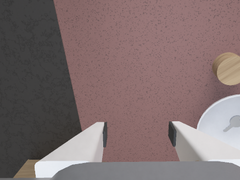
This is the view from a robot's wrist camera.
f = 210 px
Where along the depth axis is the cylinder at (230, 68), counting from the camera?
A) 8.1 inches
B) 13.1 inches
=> B
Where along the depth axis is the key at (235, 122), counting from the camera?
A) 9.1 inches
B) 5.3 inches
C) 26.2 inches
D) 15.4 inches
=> D
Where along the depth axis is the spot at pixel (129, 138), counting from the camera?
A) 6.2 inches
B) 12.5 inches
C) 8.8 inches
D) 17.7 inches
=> D
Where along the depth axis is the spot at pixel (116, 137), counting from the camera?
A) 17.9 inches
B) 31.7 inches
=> A
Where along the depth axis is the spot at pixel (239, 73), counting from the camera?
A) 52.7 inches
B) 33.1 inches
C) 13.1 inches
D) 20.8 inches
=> C
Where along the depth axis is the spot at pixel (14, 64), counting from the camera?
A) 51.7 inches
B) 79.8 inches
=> A
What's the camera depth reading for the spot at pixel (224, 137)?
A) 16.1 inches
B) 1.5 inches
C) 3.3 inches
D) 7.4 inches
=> A
